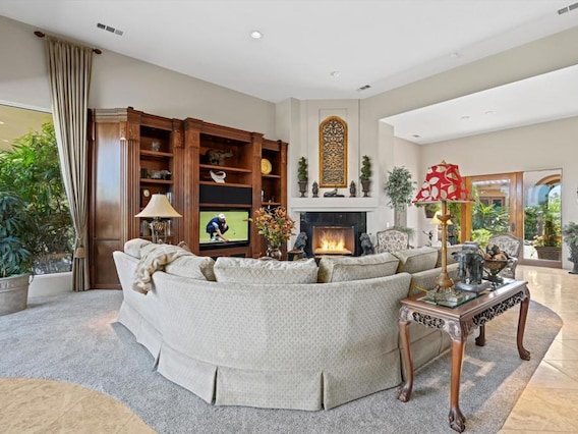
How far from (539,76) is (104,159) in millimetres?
6659

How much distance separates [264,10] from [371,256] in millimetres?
3424

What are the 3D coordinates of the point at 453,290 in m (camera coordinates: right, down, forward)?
(1.10, 0.50, 2.07)

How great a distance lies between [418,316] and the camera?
1.92 meters

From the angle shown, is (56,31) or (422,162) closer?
(56,31)

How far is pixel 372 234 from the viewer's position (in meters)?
6.55

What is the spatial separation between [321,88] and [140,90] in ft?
11.0

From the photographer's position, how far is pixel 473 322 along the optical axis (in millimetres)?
1836

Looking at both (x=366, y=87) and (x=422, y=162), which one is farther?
(x=422, y=162)

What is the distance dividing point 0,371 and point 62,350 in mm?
395

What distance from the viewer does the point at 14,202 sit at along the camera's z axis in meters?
3.63

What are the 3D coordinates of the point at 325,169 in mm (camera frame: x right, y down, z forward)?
(800, -1047, 6849)

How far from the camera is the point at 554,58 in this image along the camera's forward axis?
14.4 ft

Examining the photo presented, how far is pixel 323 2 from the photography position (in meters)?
3.74

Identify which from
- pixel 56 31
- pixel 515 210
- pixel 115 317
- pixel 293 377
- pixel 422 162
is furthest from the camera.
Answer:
pixel 422 162

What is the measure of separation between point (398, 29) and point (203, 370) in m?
4.73

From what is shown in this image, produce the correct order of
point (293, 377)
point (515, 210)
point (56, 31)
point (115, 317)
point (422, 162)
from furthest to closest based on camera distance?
1. point (422, 162)
2. point (515, 210)
3. point (56, 31)
4. point (115, 317)
5. point (293, 377)

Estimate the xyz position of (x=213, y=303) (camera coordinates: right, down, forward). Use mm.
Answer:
(-465, 528, 1908)

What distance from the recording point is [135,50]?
16.2ft

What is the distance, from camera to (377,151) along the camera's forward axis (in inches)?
261

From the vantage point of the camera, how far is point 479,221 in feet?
26.7

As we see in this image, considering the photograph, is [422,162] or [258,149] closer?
[258,149]

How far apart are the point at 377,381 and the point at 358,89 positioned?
571 centimetres
